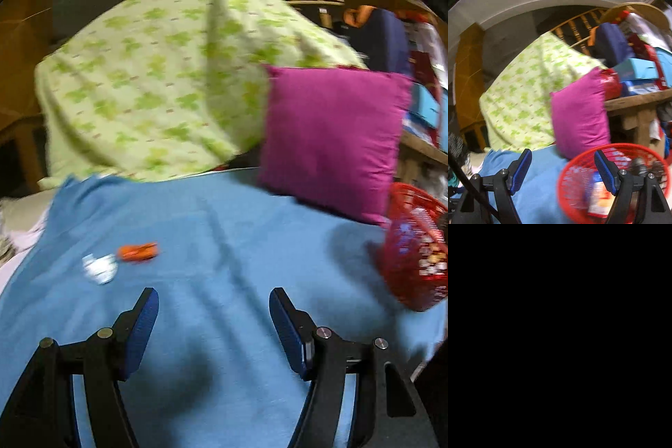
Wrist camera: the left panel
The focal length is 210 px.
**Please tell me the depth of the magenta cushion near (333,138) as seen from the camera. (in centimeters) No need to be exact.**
The magenta cushion near (333,138) sits about 38 centimeters away.

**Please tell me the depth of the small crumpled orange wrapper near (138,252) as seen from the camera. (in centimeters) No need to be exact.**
The small crumpled orange wrapper near (138,252) sits about 35 centimeters away.

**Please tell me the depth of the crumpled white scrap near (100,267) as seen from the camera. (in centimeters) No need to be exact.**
The crumpled white scrap near (100,267) sits about 30 centimeters away.

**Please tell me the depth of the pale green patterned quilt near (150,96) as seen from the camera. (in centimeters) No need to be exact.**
The pale green patterned quilt near (150,96) sits about 82 centimeters away.

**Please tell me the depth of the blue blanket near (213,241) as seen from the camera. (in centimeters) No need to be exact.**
The blue blanket near (213,241) sits about 38 centimeters away.

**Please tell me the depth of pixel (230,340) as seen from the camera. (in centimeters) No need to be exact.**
Pixel (230,340) sits about 22 centimeters away.

